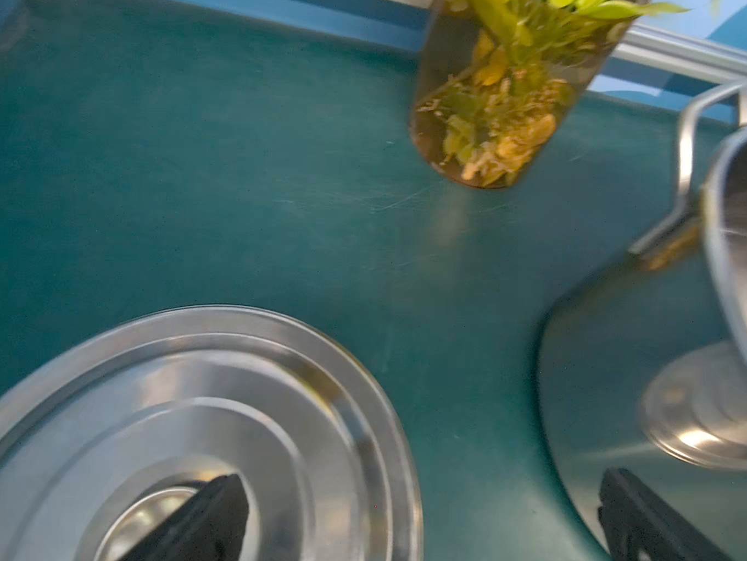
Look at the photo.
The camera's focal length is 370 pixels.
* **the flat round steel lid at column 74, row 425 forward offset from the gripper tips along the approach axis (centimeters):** 8
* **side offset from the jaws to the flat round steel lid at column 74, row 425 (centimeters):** left by 19
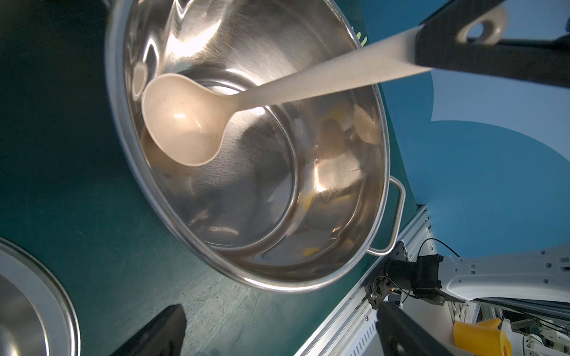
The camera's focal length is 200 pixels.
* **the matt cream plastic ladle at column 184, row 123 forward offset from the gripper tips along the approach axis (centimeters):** 15
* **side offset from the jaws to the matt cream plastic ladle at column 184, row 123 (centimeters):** left by 10
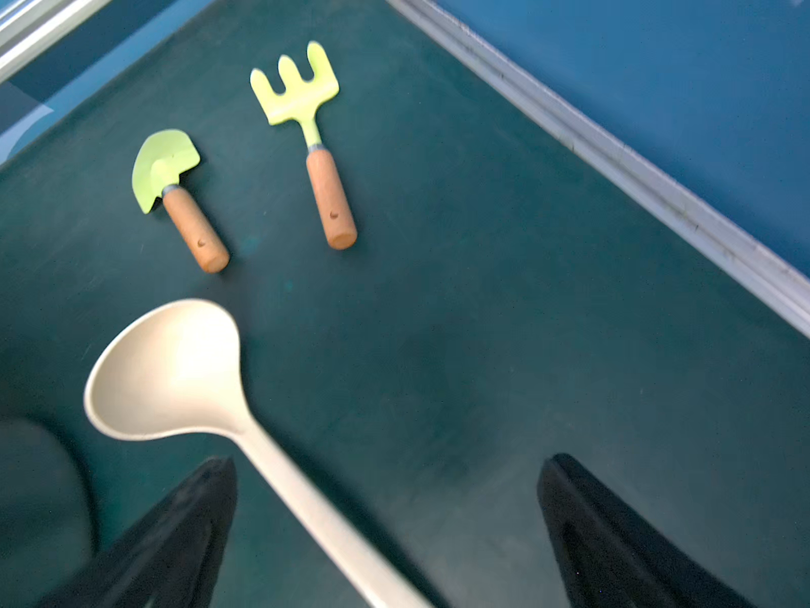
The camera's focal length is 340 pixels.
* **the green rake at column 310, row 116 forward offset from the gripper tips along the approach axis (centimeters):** 29
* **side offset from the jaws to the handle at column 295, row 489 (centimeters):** left by 5
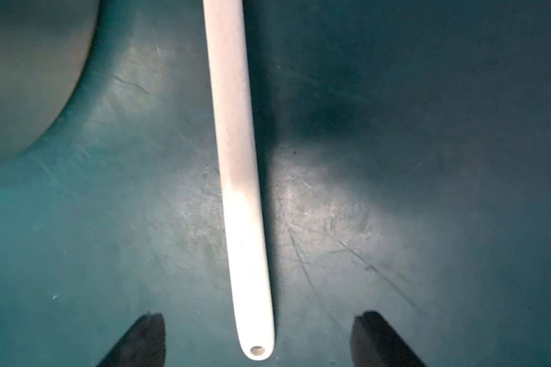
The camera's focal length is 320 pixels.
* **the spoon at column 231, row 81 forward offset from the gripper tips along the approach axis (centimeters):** 8
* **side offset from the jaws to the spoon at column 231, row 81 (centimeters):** left by 1
